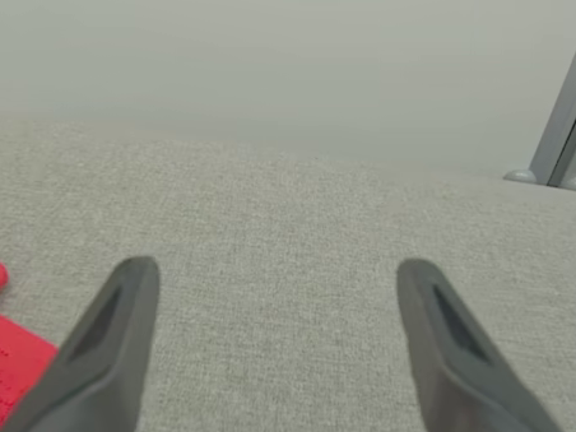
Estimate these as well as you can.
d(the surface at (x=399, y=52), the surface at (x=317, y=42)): 8.5 cm.
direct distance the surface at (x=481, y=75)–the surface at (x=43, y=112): 48.4 cm.
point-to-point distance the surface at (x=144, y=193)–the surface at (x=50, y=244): 6.6 cm.
